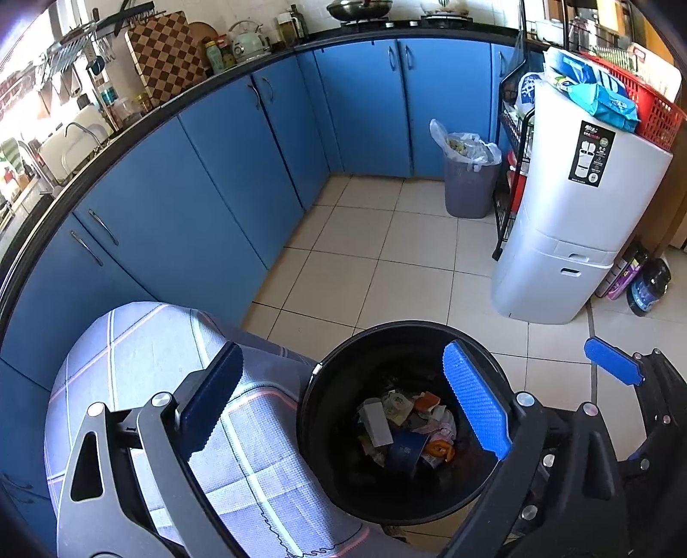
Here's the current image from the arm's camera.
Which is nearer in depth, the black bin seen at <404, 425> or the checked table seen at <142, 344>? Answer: The checked table
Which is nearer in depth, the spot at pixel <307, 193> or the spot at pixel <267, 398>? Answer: The spot at pixel <267, 398>
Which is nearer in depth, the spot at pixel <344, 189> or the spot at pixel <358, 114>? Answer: The spot at pixel <358, 114>
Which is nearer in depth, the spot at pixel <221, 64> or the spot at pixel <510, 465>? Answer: The spot at pixel <510, 465>
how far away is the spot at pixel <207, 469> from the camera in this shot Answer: 15.5 cm
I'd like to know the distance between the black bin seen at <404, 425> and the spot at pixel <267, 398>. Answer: 30.3 cm
